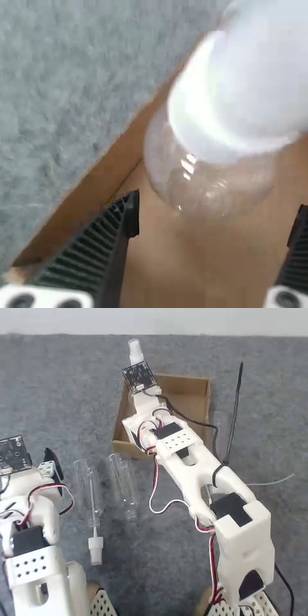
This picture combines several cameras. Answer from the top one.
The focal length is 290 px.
Query: How much distance separates the camera from the cardboard box at (82,205)?
Result: 14.8 centimeters.
Query: In this image, is the spot at pixel (45,92) over 9 centimeters away from the camera? (yes/no)
Result: Yes.
Query: how far between the spot at pixel (45,92) and the spot at pixel (39,75)
Result: 1.6 centimeters.
Query: Range to the spot at pixel (260,208)?
Result: 17.4 centimeters.
Query: What depth does the camera see the spot at pixel (39,75) at?
Result: 22.3 centimeters.
